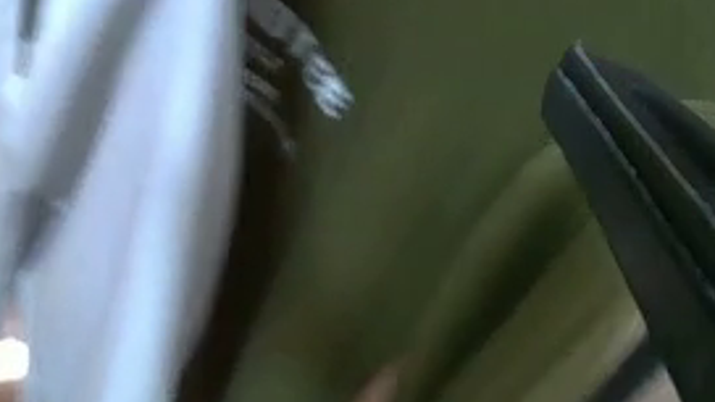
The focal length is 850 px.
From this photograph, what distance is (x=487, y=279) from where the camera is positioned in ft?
1.131

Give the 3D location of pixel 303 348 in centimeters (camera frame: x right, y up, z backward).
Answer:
(-3.1, -7.9, -47.0)

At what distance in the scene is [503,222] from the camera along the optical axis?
0.333 m

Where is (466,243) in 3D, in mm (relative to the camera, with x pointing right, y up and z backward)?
(41, -16, -356)

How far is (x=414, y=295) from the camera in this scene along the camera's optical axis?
0.393 meters

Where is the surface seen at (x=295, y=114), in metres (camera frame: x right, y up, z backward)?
(-0.032, 0.044, -0.430)

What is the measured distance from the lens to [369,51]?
0.377 metres

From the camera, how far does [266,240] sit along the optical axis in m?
0.476

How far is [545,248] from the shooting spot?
32.1 cm

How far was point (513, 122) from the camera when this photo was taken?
32.4cm

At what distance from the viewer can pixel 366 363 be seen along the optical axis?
1.444 ft

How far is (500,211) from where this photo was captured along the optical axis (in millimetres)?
335
